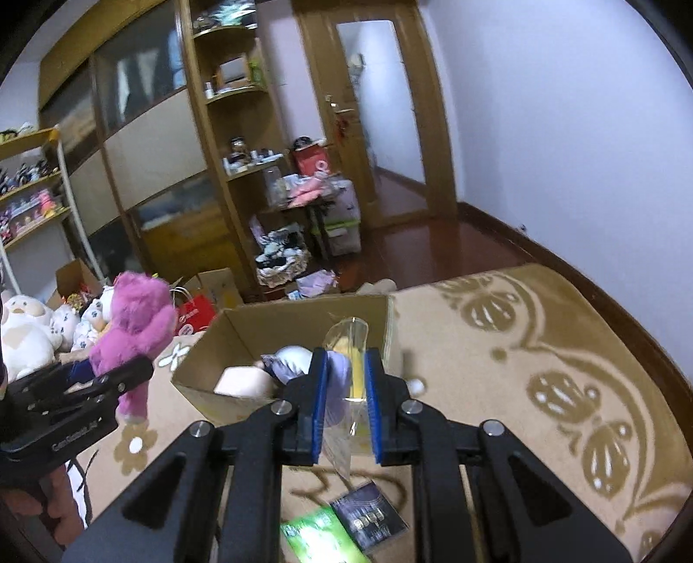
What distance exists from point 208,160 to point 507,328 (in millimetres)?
1387

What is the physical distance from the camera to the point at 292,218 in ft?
5.203

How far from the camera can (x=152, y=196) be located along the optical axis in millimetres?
1157

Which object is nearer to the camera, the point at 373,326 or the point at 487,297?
the point at 373,326

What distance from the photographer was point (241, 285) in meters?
1.519

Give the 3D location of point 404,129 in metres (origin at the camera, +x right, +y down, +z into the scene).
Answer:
(0.435, -1.141, 1.743)

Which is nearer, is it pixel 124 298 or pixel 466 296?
pixel 124 298

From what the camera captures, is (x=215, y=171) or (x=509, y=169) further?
(x=509, y=169)

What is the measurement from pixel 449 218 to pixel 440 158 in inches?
19.42

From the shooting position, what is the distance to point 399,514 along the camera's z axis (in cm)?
17.8

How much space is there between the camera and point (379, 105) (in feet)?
5.412

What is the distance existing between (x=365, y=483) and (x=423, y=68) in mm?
2241

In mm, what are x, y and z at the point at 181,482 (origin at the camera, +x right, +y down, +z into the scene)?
(-39, 47, 41)

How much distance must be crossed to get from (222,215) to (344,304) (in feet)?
4.221

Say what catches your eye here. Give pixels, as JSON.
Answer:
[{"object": "clear plastic packet", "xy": [347, 341]}]

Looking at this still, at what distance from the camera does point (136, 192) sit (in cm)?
112.4

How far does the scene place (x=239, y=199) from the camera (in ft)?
4.286

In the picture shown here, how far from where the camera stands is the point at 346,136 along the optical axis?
1693mm
